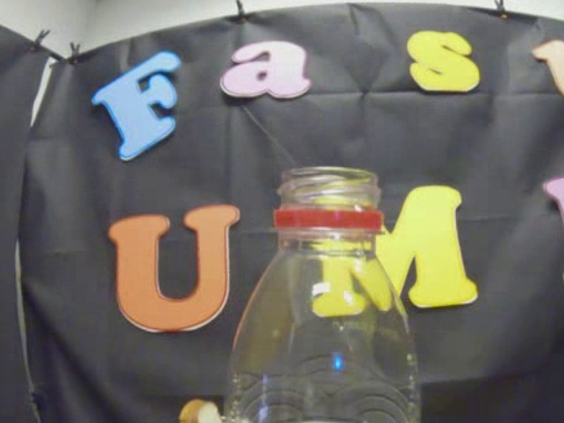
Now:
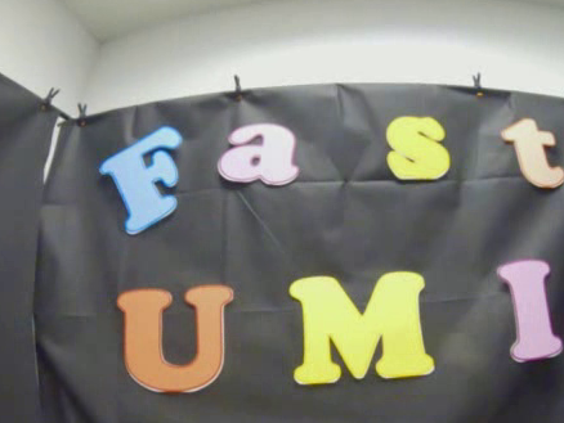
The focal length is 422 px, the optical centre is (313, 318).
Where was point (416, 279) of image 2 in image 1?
[452, 194]
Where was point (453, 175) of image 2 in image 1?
[485, 88]
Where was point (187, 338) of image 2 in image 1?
[187, 268]
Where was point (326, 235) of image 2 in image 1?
[345, 148]
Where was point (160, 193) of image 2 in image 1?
[157, 115]
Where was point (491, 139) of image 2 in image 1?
[521, 57]
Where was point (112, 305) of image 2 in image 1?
[103, 237]
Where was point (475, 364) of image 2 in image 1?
[524, 293]
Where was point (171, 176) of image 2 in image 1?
[169, 98]
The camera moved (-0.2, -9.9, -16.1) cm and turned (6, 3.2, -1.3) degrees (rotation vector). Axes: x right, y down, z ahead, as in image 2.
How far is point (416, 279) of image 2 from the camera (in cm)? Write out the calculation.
Same point in image 1: (452, 194)
Lens distortion: too large to triangulate
Estimated depth ≈ 107.1 cm
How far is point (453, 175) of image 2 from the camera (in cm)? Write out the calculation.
Same point in image 1: (485, 88)
Lens distortion: too large to triangulate
Estimated depth ≈ 113.0 cm
